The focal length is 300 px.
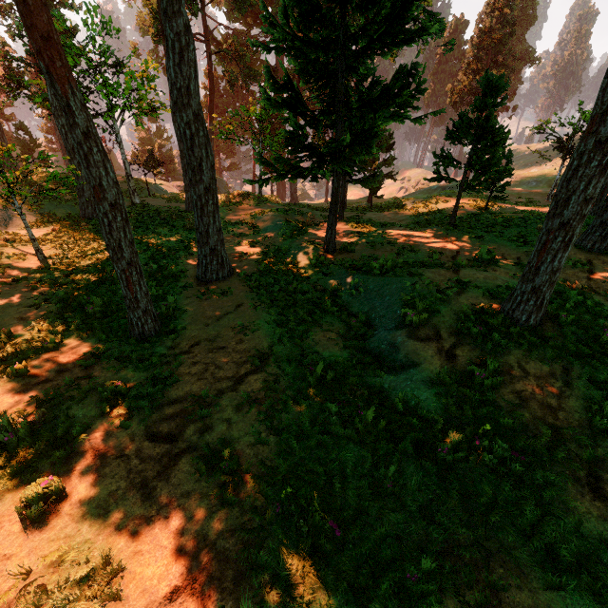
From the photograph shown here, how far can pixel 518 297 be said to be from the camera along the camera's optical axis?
23.0 feet

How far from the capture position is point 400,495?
15.4 feet

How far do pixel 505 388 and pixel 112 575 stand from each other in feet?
23.1

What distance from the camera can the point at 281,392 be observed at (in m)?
6.59

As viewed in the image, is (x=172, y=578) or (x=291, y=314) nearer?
(x=172, y=578)

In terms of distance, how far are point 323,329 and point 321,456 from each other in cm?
401

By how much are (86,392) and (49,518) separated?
2747 millimetres

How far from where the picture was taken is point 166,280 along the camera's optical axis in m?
12.0

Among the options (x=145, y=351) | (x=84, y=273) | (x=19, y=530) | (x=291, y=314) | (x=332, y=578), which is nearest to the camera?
(x=332, y=578)

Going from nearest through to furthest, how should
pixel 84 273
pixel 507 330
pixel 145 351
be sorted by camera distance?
pixel 507 330, pixel 145 351, pixel 84 273

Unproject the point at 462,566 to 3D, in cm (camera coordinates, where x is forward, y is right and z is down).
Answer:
(398, 207, 344)

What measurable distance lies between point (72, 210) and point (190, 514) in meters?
23.3

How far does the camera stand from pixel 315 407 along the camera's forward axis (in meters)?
6.23

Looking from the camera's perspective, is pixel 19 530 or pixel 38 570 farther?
pixel 19 530

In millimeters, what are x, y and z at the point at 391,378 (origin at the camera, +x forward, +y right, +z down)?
(6688, 1933, 1641)

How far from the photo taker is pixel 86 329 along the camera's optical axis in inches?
350

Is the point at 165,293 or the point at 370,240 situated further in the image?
the point at 370,240

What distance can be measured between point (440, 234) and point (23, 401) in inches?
634

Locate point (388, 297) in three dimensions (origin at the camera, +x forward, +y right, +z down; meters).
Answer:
(9.15, 2.53, -0.19)

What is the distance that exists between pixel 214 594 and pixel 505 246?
14.4m

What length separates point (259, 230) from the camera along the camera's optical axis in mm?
17906

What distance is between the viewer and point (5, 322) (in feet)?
30.0

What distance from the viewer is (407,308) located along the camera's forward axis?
26.2 ft
